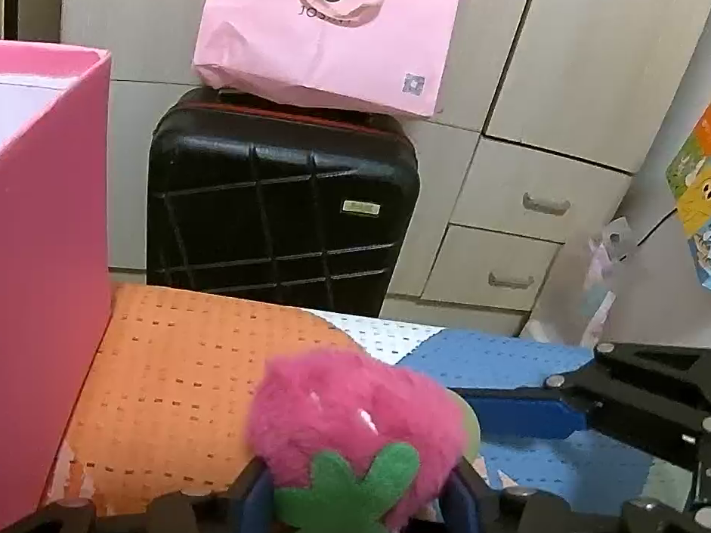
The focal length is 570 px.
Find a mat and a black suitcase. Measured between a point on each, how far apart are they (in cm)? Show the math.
Mat: pixel (174, 391), depth ~ 20.1 cm
Black suitcase: pixel (279, 202), depth ~ 69.1 cm
Offset across the image ~ 19.0 cm
Depth offset = 69.1 - 20.1 = 49.0 cm
Total distance = sqrt(offset across the image**2 + depth offset**2) = sqrt(19.0**2 + 49.0**2) = 52.6 cm
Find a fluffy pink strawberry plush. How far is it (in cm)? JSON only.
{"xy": [355, 429], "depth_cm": 13.1}
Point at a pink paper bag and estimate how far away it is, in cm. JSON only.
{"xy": [332, 5], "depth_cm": 62.2}
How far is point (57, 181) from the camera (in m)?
0.128
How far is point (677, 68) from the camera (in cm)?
81.3
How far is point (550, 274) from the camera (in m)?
1.119
